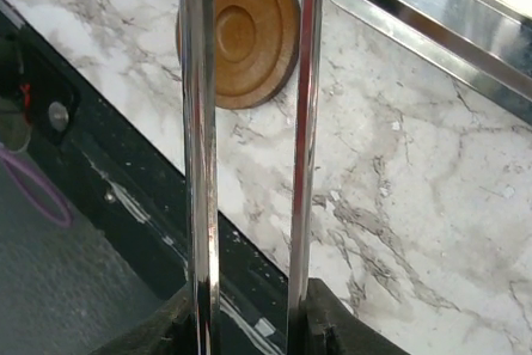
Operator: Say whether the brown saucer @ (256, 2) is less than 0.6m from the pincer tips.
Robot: Yes
